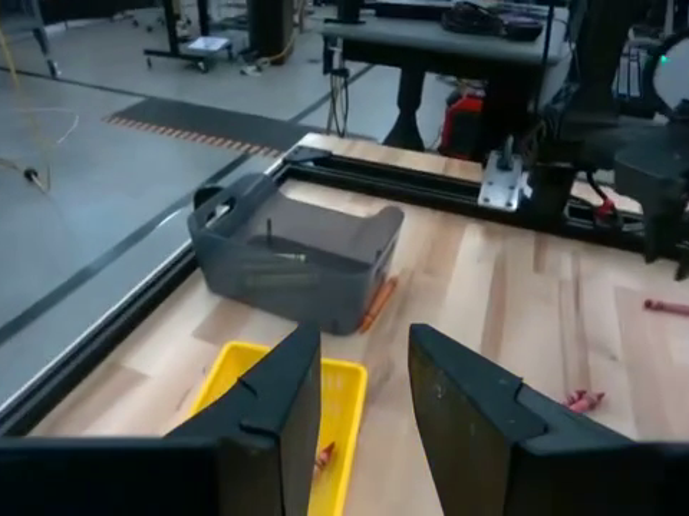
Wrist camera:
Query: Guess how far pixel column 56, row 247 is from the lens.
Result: 1905 mm
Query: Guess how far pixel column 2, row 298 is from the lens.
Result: 1631 mm
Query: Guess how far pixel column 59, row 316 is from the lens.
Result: 1579 mm
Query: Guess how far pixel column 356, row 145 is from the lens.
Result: 804 mm
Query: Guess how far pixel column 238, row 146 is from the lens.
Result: 2775 mm
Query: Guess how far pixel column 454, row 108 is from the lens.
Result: 2447 mm
